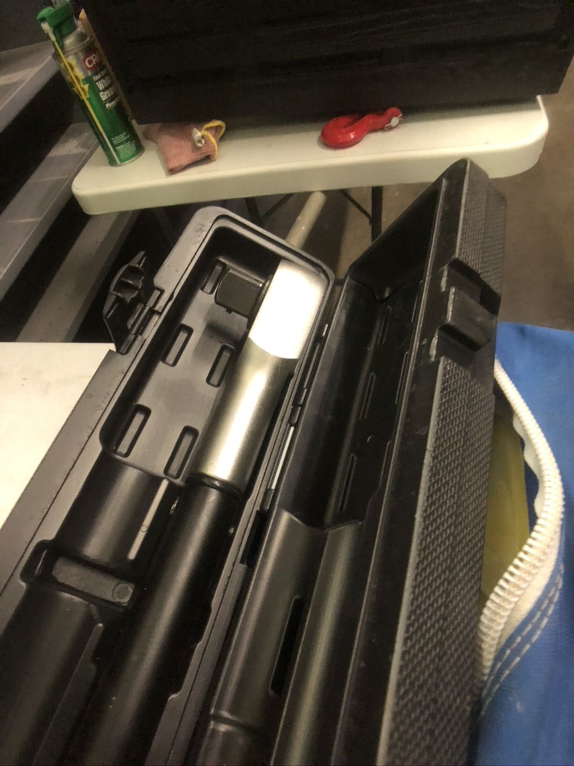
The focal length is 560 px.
Find the depth of the white folding table located at <321, 163>.

About 790 mm

I'd like to know the distance between the white folding table located at <321, 163> and the pink rag located at <185, 142>.

About 210 mm

Next, the distance between the surface at <140, 25> and the surface at <537, 403>.

About 655 mm

What is the direct line distance between the surface at <193, 139> and the surface at <441, 240>?

About 448 mm

